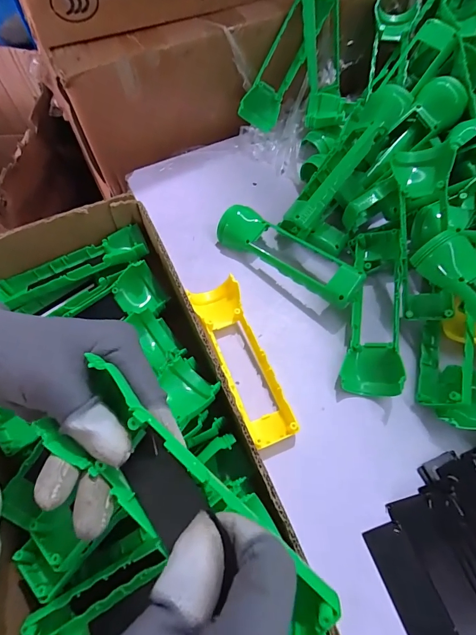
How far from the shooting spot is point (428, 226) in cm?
35.6

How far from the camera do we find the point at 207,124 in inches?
18.68

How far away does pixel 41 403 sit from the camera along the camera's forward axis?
181mm

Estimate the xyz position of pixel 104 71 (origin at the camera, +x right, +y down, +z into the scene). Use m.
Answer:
(-0.150, -0.276, 0.399)

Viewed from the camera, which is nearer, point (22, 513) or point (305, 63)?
point (22, 513)

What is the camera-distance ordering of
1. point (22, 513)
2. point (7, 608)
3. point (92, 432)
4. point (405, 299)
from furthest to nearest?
point (405, 299)
point (22, 513)
point (7, 608)
point (92, 432)

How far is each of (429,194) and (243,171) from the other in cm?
22.7

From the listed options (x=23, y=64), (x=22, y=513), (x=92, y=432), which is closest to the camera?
(x=92, y=432)

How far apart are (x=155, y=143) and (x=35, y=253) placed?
21.1 centimetres

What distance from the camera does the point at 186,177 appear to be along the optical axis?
1.554 feet

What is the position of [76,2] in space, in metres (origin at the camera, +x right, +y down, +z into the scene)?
(-0.167, -0.327, 0.367)

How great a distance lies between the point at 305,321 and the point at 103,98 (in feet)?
1.15

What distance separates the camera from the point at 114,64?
1.309ft

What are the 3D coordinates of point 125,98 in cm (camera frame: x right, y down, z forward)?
(-13.4, -26.1, 42.4)

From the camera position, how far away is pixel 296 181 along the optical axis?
0.45 m

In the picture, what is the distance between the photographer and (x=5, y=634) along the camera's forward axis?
9.44 inches

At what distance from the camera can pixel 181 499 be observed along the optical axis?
6.82 inches

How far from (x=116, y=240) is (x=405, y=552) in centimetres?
39.3

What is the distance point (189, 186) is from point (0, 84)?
0.75 metres

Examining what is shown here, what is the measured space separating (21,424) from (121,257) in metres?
0.18

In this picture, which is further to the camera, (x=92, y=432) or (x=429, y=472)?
(x=429, y=472)

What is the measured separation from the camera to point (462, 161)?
0.38 metres

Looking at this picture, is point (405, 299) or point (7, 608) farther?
point (405, 299)
